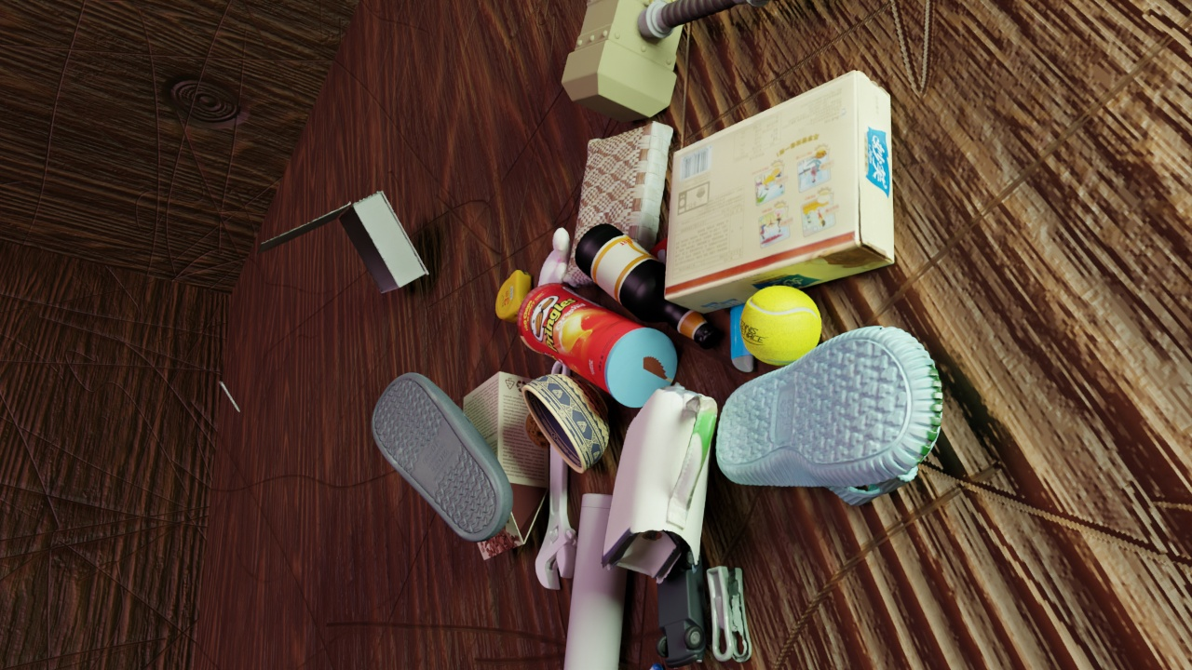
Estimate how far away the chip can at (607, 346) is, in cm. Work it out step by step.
Edge pixels: (519, 308), (672, 382)
Physical size across the line of sight ≈ 18.5 cm
Size in the image = sqrt((672 - 519)^2 + (382 - 308)^2) = 170 px
Focal length ≈ 850 px
Depth = focal length * physical size / size in the image = 850 * 18.5 / 170 = 92.5 cm
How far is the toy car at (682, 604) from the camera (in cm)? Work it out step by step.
Edge pixels: (682, 555), (682, 666)
Physical size across the line of sight ≈ 9.7 cm
Size in the image = 666 - 555 = 111 px
Depth = focal length * physical size / size in the image = 850 * 9.7 / 111 = 74.3 cm
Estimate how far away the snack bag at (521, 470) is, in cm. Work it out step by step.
Edge pixels: (500, 371), (519, 547)
Physical size across the line of sight ≈ 21.7 cm
Size in the image = sqrt((519 - 500)^2 + (547 - 371)^2) = 177 px
Depth = focal length * physical size / size in the image = 850 * 21.7 / 177 = 104.2 cm
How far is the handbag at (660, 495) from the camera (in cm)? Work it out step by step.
Edge pixels: (681, 385), (648, 576)
Physical size across the line of sight ≈ 16.4 cm
Size in the image = sqrt((681 - 648)^2 + (576 - 385)^2) = 194 px
Depth = focal length * physical size / size in the image = 850 * 16.4 / 194 = 71.9 cm
